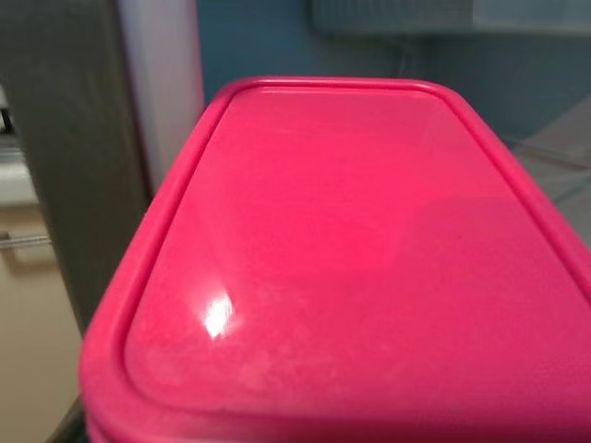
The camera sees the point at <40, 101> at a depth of 0.073 metres.
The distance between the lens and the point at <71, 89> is 0.072 metres.
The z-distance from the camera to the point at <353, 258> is 0.060 metres.
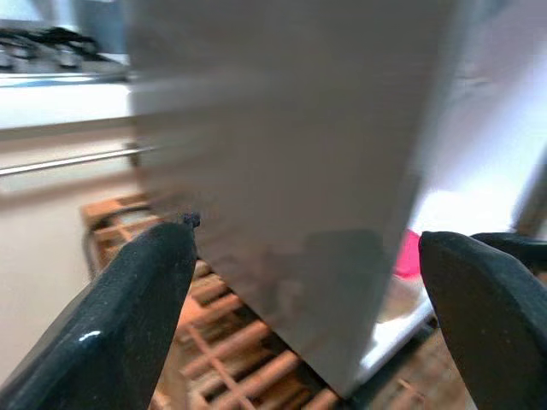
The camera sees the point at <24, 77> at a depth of 0.427 metres.
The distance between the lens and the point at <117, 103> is 0.412 metres.
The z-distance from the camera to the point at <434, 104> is 0.152 metres.
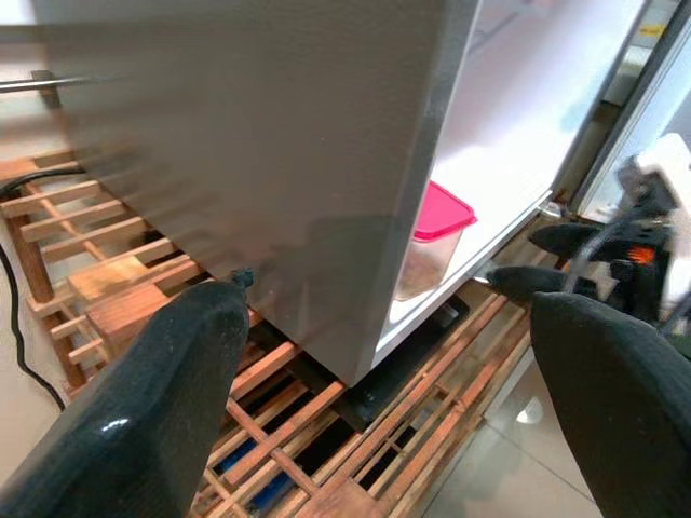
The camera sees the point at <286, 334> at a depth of 0.329 metres.
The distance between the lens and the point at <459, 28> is 0.161 metres.
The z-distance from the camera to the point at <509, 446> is 0.961 metres.
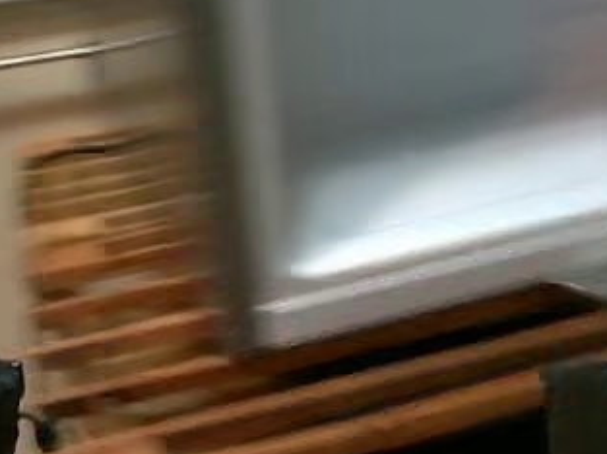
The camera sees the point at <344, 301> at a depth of 0.365 metres.
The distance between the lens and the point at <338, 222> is 0.405 metres.
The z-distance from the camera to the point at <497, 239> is 0.391 metres.
